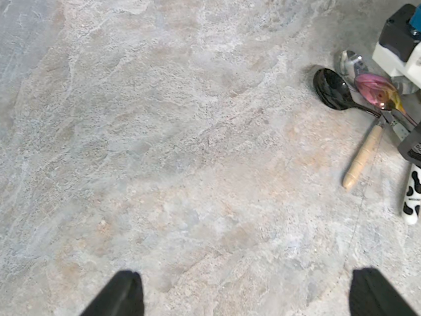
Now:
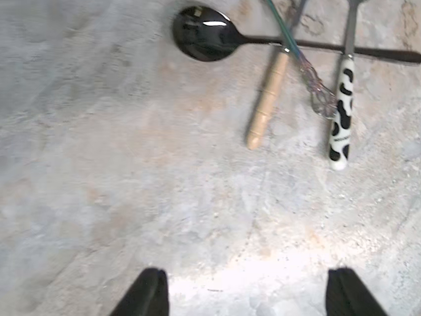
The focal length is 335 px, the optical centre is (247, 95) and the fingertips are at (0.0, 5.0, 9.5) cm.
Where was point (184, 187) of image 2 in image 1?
[293, 221]
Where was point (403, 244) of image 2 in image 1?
out of view
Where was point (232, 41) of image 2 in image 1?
[349, 102]
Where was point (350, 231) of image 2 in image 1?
out of view
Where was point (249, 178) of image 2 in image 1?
[343, 227]
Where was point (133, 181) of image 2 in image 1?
[257, 207]
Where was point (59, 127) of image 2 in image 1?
[214, 154]
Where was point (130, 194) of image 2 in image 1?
[254, 216]
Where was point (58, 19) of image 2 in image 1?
[227, 85]
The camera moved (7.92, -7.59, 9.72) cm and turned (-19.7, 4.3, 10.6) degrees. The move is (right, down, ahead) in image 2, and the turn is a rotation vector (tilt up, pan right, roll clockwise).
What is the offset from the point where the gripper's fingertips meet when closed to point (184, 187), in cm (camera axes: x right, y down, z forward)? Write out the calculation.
Same point in image 1: (293, 221)
Lens distortion: small
Without the rotation = (293, 221) rotated by (19.7, -4.3, -10.6) degrees = (276, 93)
Disparity in y = 93 − 187 = -94 px
Pixels from centre = 93 − 95 = -2 px
Depth = (focal length × move down − pixels from centre × move ahead) ÷ disparity = (335 × (-7.59) − (-2) × 9.72) ÷ (-94) = (-2542.65 − (-19.44)) ÷ (-94) = -2523.21 ÷ (-94) = 26.8 cm
Right of the camera ≈ -5.1 cm
Down from the camera ≈ 6.9 cm
Offset = (right, down, depth) − fingertips = (-5.1, 6.9, 26.8) − (0.0, 5.0, 9.5) = (-5.1, 1.9, 17.3) cm
Is that point where the fingertips would close? no
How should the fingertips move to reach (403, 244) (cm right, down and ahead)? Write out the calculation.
Same point in image 1: out of view, so can't triangulate
Depth by eye ≈ 27.8 cm
Right of the camera ≈ 13.0 cm
Down from the camera ≈ 11.6 cm
Offset = (right, down, depth) − fingertips = (13.0, 11.6, 27.8) − (0.0, 5.0, 9.5) = (13.0, 6.6, 18.3) cm
Is that point where the fingertips would close? no
